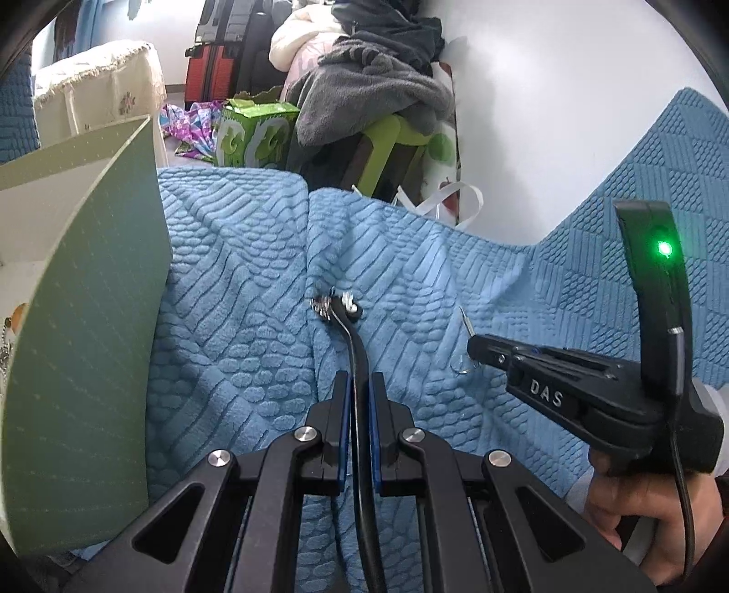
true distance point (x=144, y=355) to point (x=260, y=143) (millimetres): 638
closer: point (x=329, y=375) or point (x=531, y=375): point (x=531, y=375)
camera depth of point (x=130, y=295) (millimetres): 100
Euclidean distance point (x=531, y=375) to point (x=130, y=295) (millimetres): 190
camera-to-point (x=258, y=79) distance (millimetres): 904
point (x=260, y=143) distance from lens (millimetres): 578
